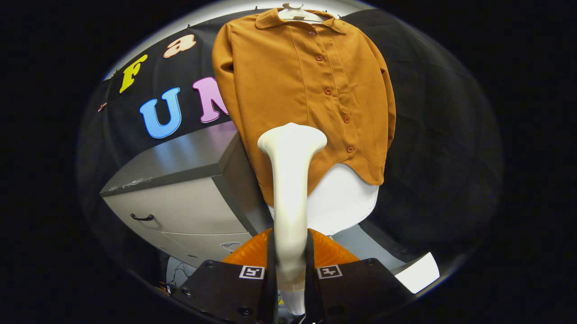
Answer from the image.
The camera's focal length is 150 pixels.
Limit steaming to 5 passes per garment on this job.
In this picture, how far from the camera is the orange shirt at pixel (x=297, y=86), in centimetres?

Approx. 24.8 cm.

Could you tell me how far apart pixel (x=284, y=94) and the orange shirt at pixel (x=297, y=86) really are, in centimetres?

Approx. 3.4 cm.

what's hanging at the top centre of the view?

It's a brown-orange button-up shirt with a collar.

If I'm looking through this camera, how far away is the cream garment steamer at pixel (x=290, y=189), in centimetres?

Approx. 13.3 cm.

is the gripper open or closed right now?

It's closed around the pale handheld tool in the middle.

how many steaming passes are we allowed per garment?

The limit is 5 passes per garment.

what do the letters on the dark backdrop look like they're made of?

They look like foam or a similar lightweight craft material.

What's the spatial distance between the cream garment steamer at pixel (x=290, y=189) and the grey cabinet at pixel (x=180, y=207), in centimetres?

Approx. 21.2 cm.

